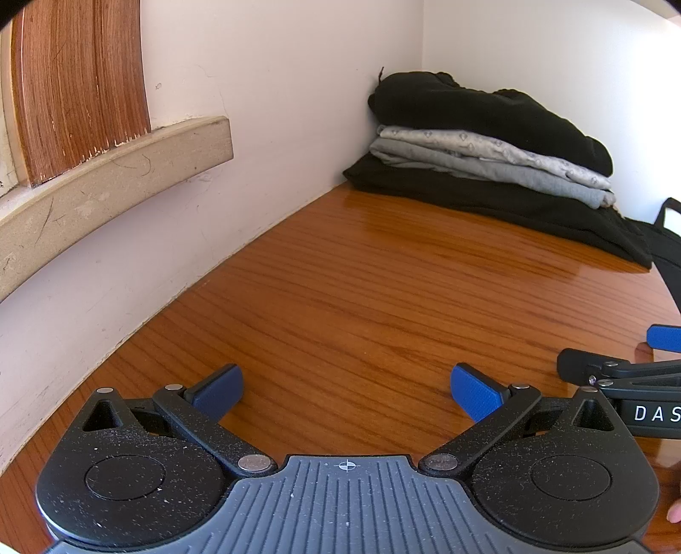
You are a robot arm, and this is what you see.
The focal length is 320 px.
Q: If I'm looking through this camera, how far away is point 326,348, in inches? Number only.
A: 6.8
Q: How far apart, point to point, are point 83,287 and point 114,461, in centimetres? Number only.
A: 13.1
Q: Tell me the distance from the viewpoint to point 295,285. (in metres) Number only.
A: 0.217
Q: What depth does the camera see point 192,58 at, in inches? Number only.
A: 5.6
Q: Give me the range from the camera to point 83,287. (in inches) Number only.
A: 5.1
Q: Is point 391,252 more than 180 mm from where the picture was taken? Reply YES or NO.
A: YES.
